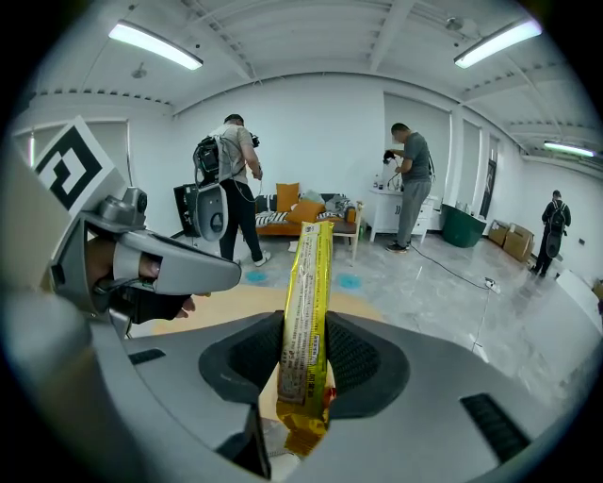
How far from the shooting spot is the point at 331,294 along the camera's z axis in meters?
0.619

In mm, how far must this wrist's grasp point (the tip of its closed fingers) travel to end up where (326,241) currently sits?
68

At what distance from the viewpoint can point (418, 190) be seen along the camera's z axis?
52.16 inches

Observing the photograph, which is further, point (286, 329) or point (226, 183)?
point (226, 183)

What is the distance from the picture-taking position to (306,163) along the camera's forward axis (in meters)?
2.126

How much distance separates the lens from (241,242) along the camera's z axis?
7.084 feet

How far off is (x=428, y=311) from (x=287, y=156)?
267.7 cm

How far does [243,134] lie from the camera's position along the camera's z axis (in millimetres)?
1012

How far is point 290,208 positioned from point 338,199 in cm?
78.2

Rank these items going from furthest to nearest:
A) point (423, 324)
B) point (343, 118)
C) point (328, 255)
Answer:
1. point (343, 118)
2. point (423, 324)
3. point (328, 255)

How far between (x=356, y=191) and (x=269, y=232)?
1549 mm

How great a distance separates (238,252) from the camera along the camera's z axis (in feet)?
6.189

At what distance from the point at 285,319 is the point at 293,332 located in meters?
0.012

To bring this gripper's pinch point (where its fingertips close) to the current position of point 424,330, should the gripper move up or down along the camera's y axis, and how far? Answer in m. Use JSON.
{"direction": "down", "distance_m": 0.582}

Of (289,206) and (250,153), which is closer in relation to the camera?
(250,153)

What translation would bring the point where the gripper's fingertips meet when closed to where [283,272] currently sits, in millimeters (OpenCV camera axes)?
(-230, 247, 1396)

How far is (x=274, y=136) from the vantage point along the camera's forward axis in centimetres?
197.0

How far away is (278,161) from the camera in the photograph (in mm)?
2153

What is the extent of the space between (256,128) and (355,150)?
1.667 m

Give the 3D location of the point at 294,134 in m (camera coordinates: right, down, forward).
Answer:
(-0.171, -1.754, 1.938)

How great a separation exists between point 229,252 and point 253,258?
278mm

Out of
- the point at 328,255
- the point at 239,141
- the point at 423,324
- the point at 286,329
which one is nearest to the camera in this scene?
the point at 286,329

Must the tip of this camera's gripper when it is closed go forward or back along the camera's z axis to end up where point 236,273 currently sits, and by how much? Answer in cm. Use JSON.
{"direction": "forward", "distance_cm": 2.3}

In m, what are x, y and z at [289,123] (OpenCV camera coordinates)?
(-0.246, -1.933, 1.859)

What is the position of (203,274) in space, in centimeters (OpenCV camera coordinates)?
(-8.2, 2.4, 10.0)

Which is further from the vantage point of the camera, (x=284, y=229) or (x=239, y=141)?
(x=284, y=229)

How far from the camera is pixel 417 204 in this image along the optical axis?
139.6 cm
